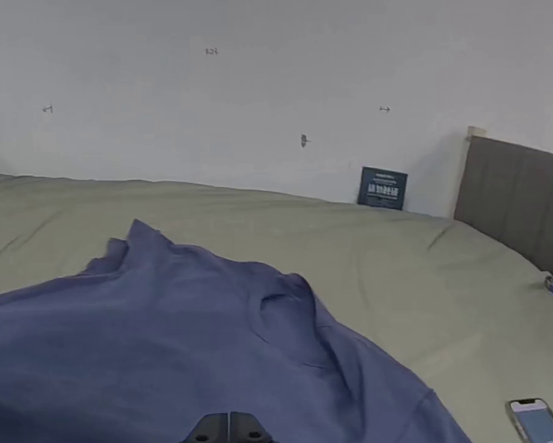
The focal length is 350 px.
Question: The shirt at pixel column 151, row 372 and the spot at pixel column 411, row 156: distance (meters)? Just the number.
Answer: 1.179

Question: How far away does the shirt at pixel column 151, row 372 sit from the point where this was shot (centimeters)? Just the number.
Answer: 30.4

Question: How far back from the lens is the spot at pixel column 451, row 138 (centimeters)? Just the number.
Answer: 120.6

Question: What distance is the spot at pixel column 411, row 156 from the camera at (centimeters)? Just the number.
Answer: 122.7

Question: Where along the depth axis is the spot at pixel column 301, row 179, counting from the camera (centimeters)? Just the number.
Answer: 125.0

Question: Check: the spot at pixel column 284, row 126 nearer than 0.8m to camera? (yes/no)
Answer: No.

